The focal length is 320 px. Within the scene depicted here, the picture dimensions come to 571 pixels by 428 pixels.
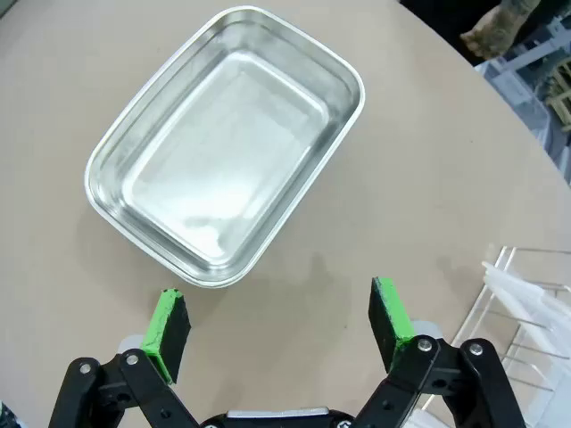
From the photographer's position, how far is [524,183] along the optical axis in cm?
32.1

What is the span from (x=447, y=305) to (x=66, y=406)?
298 millimetres

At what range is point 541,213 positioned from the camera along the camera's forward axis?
0.33 meters

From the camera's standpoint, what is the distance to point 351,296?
25.2 cm

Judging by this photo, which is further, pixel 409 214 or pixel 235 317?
pixel 409 214

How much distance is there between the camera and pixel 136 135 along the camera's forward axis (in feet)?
0.74

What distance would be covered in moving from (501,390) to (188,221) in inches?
8.66

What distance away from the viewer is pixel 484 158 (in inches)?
11.96

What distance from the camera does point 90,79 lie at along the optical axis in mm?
230

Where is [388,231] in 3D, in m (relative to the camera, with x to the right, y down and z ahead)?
(0.084, 0.010, 0.265)

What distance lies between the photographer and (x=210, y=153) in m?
0.24

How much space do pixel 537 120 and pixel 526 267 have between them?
1.51 meters

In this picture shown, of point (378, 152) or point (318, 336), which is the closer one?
point (318, 336)

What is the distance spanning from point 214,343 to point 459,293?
22.7 cm

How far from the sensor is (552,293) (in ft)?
1.05

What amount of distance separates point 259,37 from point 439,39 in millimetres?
221

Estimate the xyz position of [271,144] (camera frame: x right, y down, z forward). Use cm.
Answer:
(-1.4, -6.1, 25.4)

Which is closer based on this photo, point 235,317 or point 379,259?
point 235,317

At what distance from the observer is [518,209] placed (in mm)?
312

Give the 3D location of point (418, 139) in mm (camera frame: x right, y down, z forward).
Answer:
(122, -76, 283)

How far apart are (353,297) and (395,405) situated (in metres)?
0.18
